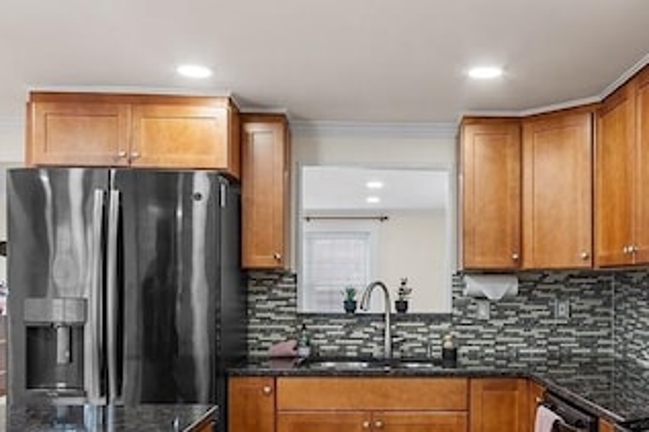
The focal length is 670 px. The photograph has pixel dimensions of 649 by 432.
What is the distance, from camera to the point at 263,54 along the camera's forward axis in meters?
2.81

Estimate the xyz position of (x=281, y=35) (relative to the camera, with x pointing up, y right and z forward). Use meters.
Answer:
(0.66, -0.15, 2.60)

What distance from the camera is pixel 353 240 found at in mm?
3942

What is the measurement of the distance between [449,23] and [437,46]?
8.5 inches

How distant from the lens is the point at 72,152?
3.31m

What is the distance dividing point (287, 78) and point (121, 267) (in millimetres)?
1140

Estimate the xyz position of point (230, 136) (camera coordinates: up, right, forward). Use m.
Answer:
(0.38, -0.45, 3.37)

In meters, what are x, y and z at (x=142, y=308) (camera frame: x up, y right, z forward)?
(-0.43, -0.82, 3.14)

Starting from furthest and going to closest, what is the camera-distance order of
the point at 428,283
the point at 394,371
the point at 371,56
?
the point at 428,283, the point at 394,371, the point at 371,56

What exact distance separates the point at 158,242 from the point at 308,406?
107 cm

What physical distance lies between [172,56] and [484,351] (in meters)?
2.30

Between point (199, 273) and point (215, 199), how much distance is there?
0.35 meters

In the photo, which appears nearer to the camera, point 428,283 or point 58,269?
point 58,269

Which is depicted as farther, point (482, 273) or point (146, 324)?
point (482, 273)

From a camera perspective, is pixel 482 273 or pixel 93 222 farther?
pixel 482 273

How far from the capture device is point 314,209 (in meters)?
3.98

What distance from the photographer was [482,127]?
11.7 ft

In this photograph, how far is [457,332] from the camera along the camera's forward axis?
384 centimetres

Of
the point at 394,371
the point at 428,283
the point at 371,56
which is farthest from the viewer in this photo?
the point at 428,283

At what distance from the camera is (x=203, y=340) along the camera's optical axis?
316cm

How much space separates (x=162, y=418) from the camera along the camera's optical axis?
2014 millimetres

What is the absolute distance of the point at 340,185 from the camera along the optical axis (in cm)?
397

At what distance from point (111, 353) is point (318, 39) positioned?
166cm
